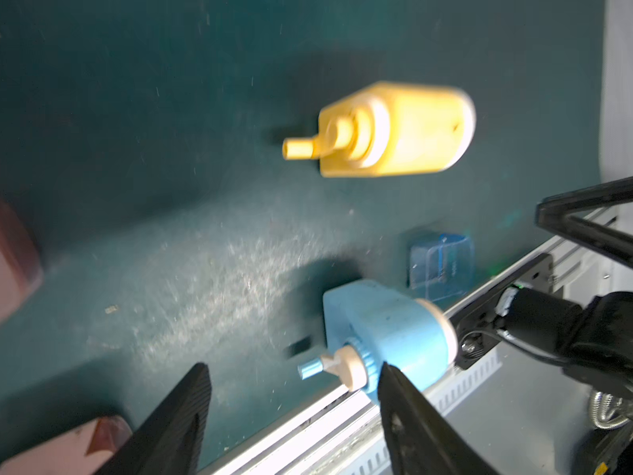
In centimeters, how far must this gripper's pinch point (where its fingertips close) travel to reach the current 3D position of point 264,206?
12.5

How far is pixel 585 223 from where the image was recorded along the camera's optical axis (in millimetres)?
181

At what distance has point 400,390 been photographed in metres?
0.08

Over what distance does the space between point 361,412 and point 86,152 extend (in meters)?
0.31

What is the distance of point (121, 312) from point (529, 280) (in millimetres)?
452

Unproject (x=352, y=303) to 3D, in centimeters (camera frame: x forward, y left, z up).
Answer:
(21.1, -2.7, -4.7)

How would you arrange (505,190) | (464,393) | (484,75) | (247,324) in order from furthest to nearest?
(464,393) → (505,190) → (484,75) → (247,324)

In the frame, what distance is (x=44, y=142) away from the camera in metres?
0.13

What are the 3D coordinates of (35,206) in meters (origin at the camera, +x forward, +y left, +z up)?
(0.132, 0.155, 0.016)

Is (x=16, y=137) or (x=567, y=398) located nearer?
(x=16, y=137)

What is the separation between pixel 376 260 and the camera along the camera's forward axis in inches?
10.03

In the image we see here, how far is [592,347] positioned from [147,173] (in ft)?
1.29

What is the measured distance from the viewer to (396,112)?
0.14 m

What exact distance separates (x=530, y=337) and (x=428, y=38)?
307mm

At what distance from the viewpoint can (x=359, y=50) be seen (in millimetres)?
209

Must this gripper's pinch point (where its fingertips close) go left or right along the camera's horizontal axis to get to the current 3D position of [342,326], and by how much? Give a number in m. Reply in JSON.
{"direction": "right", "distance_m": 0.027}

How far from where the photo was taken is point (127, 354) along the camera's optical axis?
0.549ft

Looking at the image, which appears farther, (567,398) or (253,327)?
(567,398)

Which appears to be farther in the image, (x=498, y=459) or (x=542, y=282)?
(x=498, y=459)

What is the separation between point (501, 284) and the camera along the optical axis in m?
0.35

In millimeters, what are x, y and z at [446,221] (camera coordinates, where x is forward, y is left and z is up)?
(290, -134, 16)

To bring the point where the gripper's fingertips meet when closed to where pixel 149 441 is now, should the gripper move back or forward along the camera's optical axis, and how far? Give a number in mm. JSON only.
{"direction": "back", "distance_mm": 37}

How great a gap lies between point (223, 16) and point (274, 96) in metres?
0.05

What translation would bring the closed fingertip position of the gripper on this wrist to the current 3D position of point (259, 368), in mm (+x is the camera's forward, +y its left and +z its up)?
(120, 40, -51)

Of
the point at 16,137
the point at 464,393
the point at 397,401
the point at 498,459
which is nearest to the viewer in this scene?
the point at 397,401

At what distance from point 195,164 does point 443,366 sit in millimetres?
212

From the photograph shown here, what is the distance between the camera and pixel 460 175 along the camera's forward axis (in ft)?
0.95
